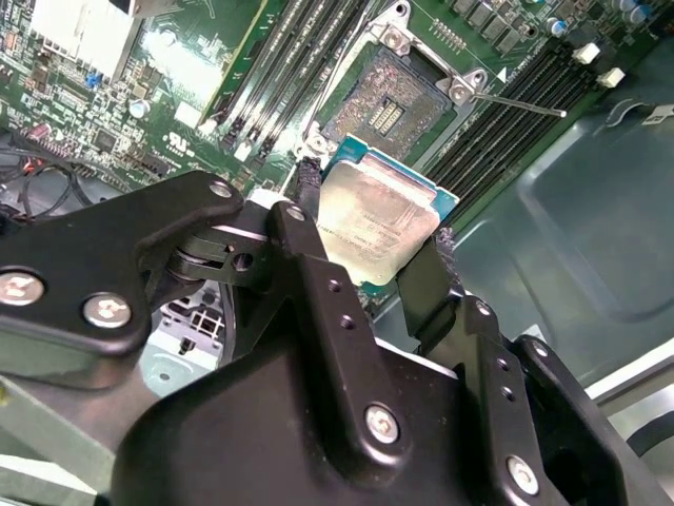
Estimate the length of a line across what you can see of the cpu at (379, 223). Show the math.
Physical size ~ 4.2 cm
Edge pixels: (320, 188), (419, 248)
Size in the image = sqrt((419 - 320)**2 + (248 - 188)**2) = 116 px
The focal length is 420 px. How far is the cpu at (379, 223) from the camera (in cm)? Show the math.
Depth = focal length * physical size / size in the image = 420 * 4.2 / 116 = 15.2 cm
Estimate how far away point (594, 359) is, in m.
0.156
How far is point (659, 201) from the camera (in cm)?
17.4
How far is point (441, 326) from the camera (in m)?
0.124
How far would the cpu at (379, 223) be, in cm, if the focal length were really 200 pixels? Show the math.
Depth = focal length * physical size / size in the image = 200 * 4.2 / 116 = 7.2 cm
